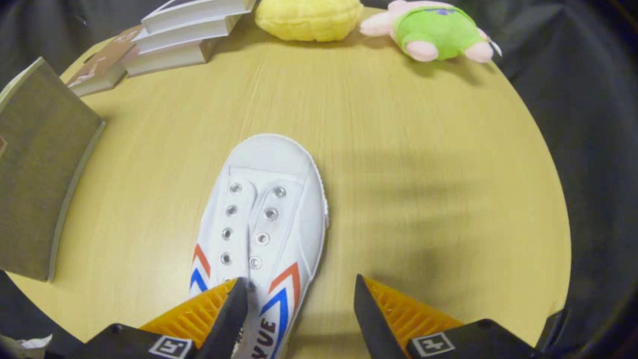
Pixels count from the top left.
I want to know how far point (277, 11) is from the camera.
The depth is 27.7 centimetres.
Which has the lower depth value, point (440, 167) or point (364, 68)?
Point (440, 167) is closer to the camera.
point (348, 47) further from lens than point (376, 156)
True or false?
true
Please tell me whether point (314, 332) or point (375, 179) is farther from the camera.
Point (375, 179), it's more distant.
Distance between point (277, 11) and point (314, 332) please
It comes to 44.4 centimetres.
